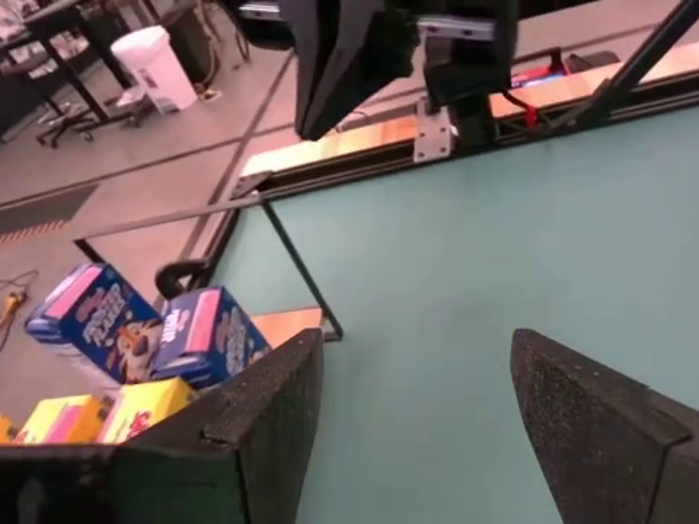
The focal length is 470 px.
Estimate the camera's range to the spot at (591,342).
[a] 14.9 inches
[b] 9.6 inches
Answer: [a]
Let me know the depth of the spot at (302,226).
[a] 11.8 inches
[b] 25.5 inches
[c] 17.4 inches
Answer: [b]
Length of the straight line joining the spot at (360,390) and the spot at (591,342)?
[a] 8.0 inches
[b] 15.9 inches
[c] 2.0 inches
[d] 4.0 inches
Answer: [a]
I wonder if the spot at (136,326) is further away from the camera than the spot at (510,392).
[a] Yes
[b] No
Answer: [a]
Which object lies further away from the lens, the spot at (425,127) or the spot at (95,380)?
[a] the spot at (95,380)
[b] the spot at (425,127)
Answer: [b]
Say whether the spot at (360,390) is located less than 28 inches from the camera that shot this.
[a] No
[b] Yes
Answer: [b]
